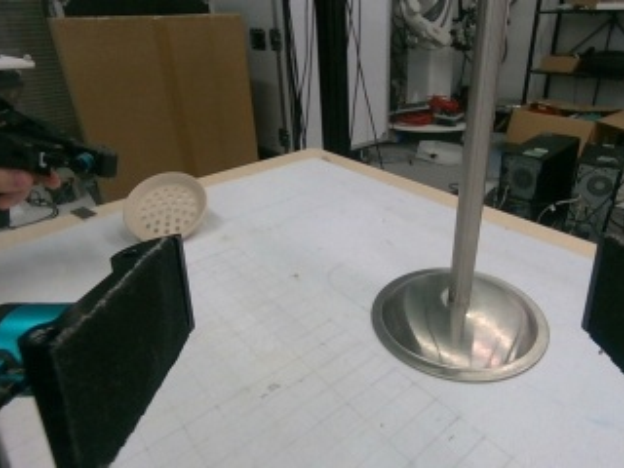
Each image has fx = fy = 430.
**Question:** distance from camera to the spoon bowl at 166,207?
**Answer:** 554 mm

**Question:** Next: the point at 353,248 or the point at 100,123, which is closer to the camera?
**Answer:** The point at 353,248

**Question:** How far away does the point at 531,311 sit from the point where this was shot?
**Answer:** 351 mm

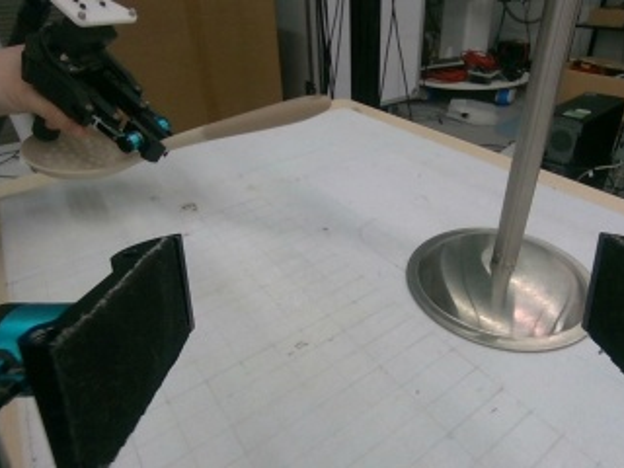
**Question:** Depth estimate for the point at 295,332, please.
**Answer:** 300 mm

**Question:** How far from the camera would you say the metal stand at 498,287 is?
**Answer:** 313 mm

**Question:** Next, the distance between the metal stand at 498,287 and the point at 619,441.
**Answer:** 123 mm

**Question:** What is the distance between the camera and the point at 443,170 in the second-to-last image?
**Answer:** 2567 mm

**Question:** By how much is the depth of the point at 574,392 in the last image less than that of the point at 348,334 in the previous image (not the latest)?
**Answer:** 111 mm

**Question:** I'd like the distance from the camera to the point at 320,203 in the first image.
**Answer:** 592 mm

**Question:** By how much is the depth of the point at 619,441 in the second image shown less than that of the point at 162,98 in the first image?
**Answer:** 1684 mm

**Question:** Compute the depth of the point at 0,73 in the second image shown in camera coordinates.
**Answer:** 386 mm

